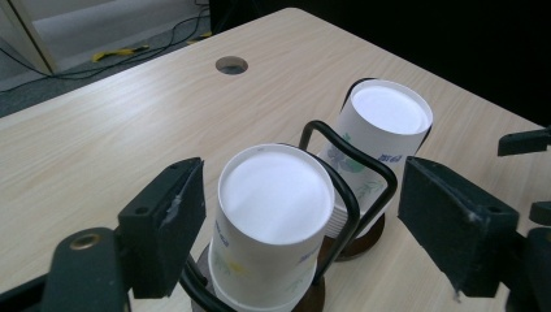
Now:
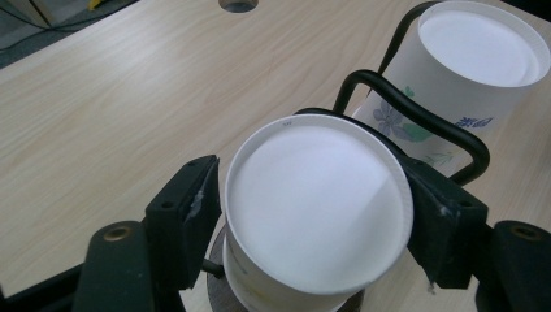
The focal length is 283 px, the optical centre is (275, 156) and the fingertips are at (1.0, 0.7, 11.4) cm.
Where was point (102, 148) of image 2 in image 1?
[106, 177]
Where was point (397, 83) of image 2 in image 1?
[339, 131]
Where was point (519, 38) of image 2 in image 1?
[416, 104]
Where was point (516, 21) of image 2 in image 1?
[413, 94]
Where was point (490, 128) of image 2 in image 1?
[402, 163]
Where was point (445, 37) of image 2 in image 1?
[370, 102]
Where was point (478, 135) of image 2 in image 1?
[391, 167]
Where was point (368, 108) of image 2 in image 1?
[325, 149]
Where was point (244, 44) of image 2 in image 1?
[235, 99]
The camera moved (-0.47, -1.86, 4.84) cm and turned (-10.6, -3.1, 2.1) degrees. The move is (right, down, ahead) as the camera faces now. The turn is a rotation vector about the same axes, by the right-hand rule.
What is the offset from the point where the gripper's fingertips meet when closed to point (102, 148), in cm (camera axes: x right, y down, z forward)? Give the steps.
Same point in image 1: (106, 177)
Lens distortion: small
Corrected for the turn = (106, 177) rotated by (10.6, 3.1, -2.1) degrees = (126, 130)
Parallax in x = 126 − 102 = 24 px
Pixels from centre = 126 − 275 = -149 px
Depth = (focal length × move right − pixels from centre × move ahead) / parallax = (283 × (-0.47) − (-149) × 4.84) / 24 = (-133.01 − (-721.16)) / 24 = 588.15 / 24 = 24.5 cm
Right of the camera ≈ -15.2 cm
Down from the camera ≈ -0.6 cm
Offset = (right, down, depth) − fingertips = (-15.2, -0.6, 24.5) − (1.0, 0.7, 11.4) = (-16.2, -1.3, 13.1) cm
Would closing now pinch that exact spot? no
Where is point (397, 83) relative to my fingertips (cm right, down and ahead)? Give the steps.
Same point in image 1: (339, 131)
Lens distortion: small
Corrected for the turn = (339, 131) rotated by (10.6, 3.1, -2.1) degrees = (356, 73)
Parallax in x = 356 − 397 = -41 px
Pixels from centre = 356 − 275 = 81 px
Depth = (focal length × move right − pixels from centre × move ahead) / parallax = (283 × (-0.47) − 81 × 4.84) / (-41) = (-133.01 − 392.04) / (-41) = -525.05 / (-41) = 12.8 cm
Right of the camera = (x − centre x) × depth / focal length = (397 − 275) × 12.8 / 283 = 5.5 cm
Down from the camera = (y − centre y) × depth / focal length = (83 − 156) × 12.8 / 283 = -3.3 cm
Offset = (right, down, depth) − fingertips = (5.5, -3.3, 12.8) − (1.0, 0.7, 11.4) = (4.5, -4.0, 1.4) cm
Would closing now pinch that exact spot? no
